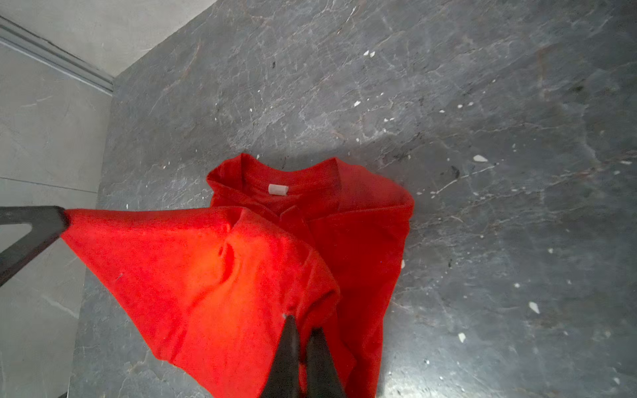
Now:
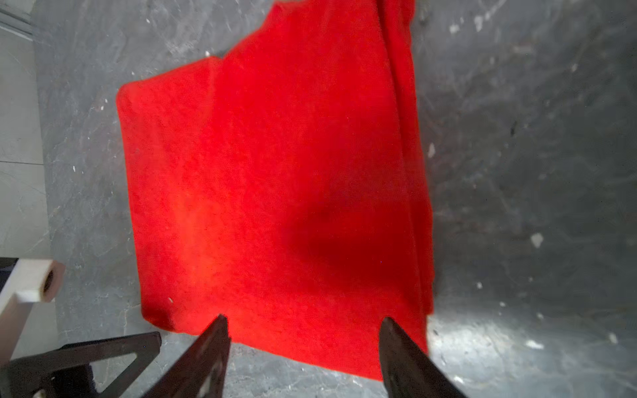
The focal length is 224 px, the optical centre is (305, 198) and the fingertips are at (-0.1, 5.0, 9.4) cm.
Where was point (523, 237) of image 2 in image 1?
[453, 334]
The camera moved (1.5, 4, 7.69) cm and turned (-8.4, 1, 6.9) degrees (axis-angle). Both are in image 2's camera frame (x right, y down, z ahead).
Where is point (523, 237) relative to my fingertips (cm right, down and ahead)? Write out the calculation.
Same point in image 1: (453, 334)
Lens distortion: small
Without the rotation = (453, 334) rotated by (8.4, -1, -6.9) degrees = (450, 275)
Parallax in x = 450 - 523 = -73 px
Pixels from centre = 450 - 305 = 145 px
Depth = (focal length × move right - pixels from centre × move ahead) / parallax = (224 × 1.5 - 145 × 7.69) / (-73) = (336 - 1115.05) / (-73) = -779.05 / (-73) = 10.7 cm
Right of the camera = (x - centre x) × depth / focal length = (523 - 305) × 10.7 / 224 = 10.4 cm
Down from the camera = (y - centre y) × depth / focal length = (237 - 198) × 10.7 / 224 = 1.9 cm
Offset = (right, down, depth) - fingertips = (10.4, 1.9, 10.7) - (-0.1, 5.0, 9.4) = (10.5, -3.1, 1.3) cm
Would closing now pinch that exact spot? no
